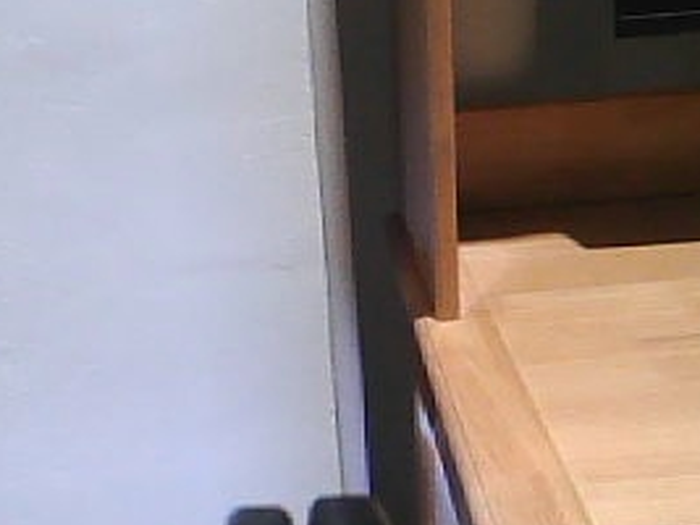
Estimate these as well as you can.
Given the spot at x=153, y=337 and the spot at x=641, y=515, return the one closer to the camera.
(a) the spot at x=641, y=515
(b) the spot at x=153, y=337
(a)

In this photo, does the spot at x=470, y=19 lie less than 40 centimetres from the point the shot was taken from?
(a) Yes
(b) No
(b)

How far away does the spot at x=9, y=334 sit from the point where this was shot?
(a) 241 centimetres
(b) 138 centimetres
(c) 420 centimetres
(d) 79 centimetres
(d)

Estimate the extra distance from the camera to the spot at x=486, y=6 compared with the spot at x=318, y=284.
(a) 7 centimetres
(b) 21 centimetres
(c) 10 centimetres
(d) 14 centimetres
(b)

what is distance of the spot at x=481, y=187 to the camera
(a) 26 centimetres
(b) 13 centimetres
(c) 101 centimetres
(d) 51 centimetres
(c)

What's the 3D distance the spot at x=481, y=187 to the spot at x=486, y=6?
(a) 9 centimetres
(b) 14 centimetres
(b)

